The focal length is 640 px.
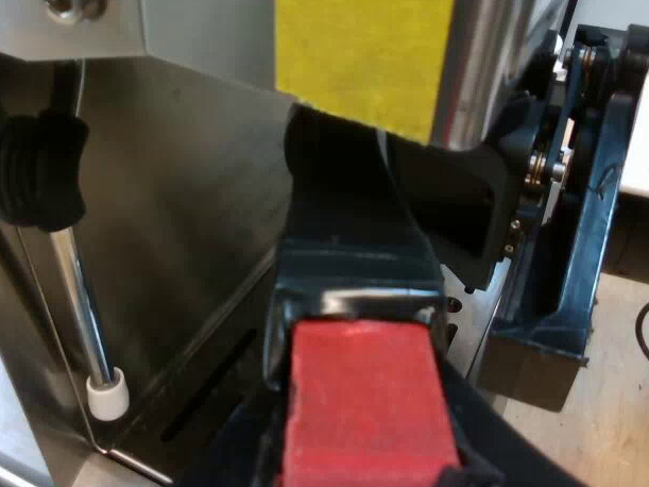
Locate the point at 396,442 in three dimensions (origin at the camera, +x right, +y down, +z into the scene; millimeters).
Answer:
(8, 23, 74)

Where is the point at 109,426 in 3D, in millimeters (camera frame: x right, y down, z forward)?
(-80, 68, 240)

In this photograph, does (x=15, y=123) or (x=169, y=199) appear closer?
(x=15, y=123)

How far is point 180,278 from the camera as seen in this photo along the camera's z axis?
25.8 cm

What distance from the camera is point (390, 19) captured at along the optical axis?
0.238ft

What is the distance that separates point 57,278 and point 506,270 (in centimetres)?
23.1

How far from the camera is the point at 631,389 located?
0.356 m

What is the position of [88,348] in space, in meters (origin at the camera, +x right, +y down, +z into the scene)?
(-0.076, 0.034, 0.208)

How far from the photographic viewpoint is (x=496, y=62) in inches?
2.90

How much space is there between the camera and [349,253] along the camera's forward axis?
0.093m

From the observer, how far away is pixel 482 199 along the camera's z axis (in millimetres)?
184

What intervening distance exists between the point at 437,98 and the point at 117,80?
0.453ft

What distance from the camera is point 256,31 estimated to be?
0.081 m

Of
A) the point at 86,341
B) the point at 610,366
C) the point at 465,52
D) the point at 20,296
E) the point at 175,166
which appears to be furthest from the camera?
the point at 610,366

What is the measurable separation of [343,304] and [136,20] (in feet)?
0.154

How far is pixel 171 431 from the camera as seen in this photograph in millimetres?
249

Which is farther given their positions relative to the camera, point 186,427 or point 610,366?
point 610,366

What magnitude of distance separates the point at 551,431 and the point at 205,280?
0.193 meters

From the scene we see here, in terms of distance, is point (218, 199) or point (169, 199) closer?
point (169, 199)

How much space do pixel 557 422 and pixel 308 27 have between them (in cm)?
30.9

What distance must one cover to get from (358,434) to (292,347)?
0.017 meters

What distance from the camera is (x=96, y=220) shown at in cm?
20.1

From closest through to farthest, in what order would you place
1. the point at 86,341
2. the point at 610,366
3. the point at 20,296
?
the point at 20,296
the point at 86,341
the point at 610,366
